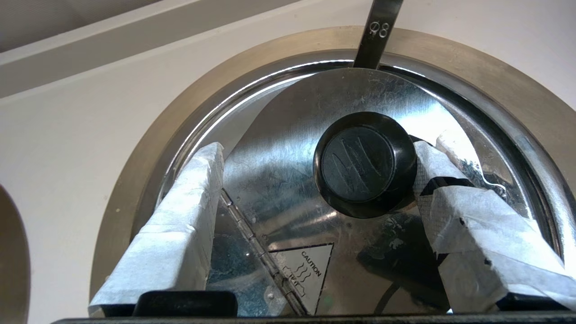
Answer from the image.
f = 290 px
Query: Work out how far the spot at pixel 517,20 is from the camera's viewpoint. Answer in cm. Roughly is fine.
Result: 21 cm
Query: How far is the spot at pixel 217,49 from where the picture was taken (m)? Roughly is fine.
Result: 0.24 m
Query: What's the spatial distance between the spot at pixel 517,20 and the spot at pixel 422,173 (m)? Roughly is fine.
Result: 0.19 m
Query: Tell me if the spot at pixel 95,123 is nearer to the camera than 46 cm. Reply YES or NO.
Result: YES
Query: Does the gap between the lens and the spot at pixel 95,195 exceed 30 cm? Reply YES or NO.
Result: NO
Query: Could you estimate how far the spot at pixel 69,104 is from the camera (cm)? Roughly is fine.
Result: 24 cm
